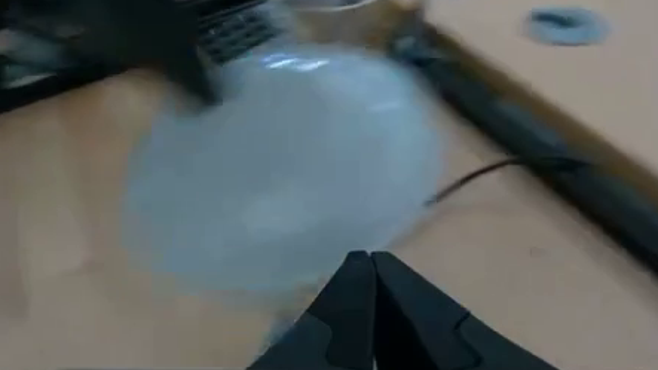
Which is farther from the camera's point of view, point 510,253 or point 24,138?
point 24,138

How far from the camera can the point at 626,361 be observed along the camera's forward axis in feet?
0.84

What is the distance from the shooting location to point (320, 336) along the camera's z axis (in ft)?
0.22

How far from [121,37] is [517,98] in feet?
1.25

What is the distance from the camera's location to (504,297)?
0.29 m

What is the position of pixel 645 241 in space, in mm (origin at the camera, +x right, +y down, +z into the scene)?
(190, 34, 290)

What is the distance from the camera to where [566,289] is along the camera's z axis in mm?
288

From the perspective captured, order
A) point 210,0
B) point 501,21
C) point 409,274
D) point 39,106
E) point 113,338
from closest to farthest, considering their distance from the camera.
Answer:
point 409,274 → point 113,338 → point 39,106 → point 501,21 → point 210,0

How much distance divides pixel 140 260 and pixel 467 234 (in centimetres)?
22.0

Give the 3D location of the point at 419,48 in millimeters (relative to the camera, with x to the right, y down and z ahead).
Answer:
(82, -123, 436)

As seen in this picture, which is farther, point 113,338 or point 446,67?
point 446,67

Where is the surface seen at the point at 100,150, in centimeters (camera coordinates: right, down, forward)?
(-19.3, -2.9, 40.5)

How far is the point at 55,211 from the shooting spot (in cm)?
36.1

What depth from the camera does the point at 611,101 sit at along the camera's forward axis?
1.316 ft

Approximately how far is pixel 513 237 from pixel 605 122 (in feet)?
0.48

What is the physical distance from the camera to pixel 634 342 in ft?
0.86

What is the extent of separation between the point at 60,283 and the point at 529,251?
30.7 centimetres

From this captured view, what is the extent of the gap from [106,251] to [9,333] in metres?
0.07

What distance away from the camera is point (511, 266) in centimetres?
30.2

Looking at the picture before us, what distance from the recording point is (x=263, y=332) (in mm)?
283

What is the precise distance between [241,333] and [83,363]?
92 millimetres

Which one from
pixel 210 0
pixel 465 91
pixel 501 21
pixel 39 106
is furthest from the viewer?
pixel 210 0

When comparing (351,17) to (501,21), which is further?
(501,21)
